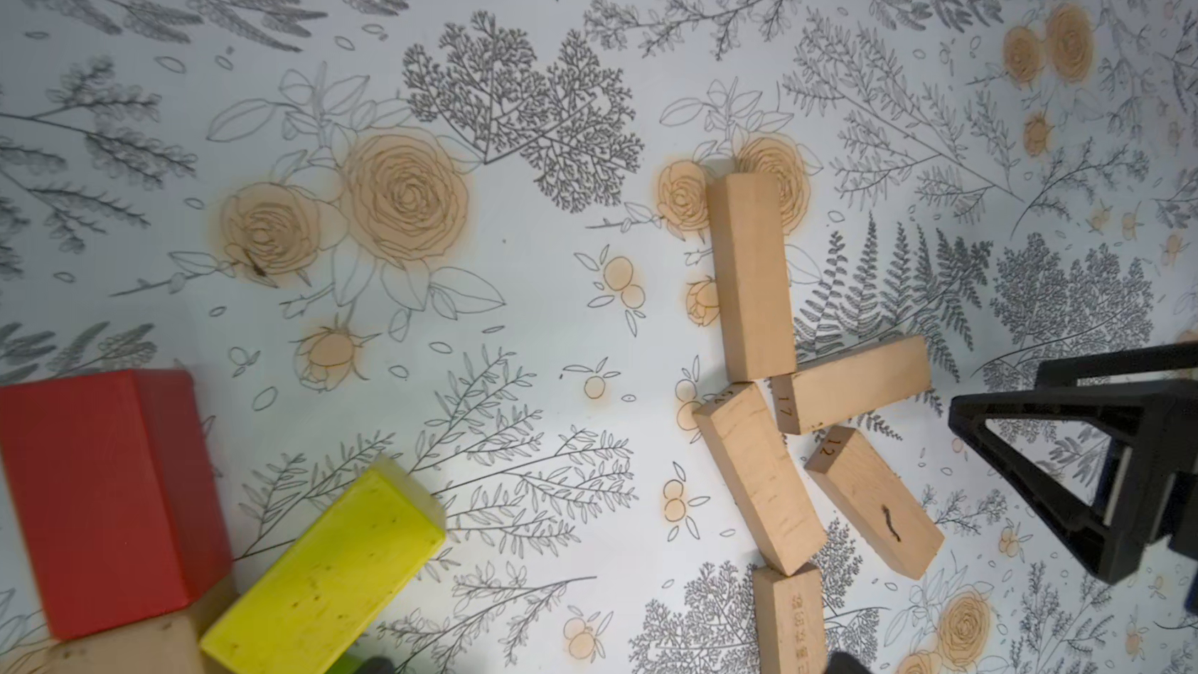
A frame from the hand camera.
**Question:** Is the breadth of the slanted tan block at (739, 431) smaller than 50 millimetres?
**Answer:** Yep.

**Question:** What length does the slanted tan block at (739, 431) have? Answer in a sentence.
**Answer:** It's about 77 millimetres long.

